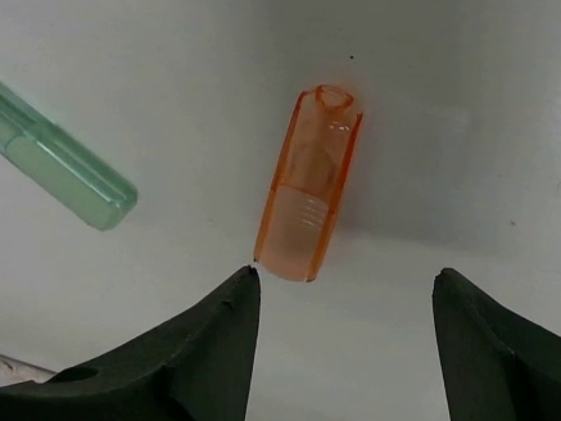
L/R offset from the fingertips to the salmon stub at pixel (310, 182) (metres; use signs: + is right) ... -0.012
fingertip-to-green stub at pixel (39, 143) distance (metres) ... 0.133
fingers to the salmon stub at pixel (310, 182) forward along the gripper's axis (metres) ... 0.033
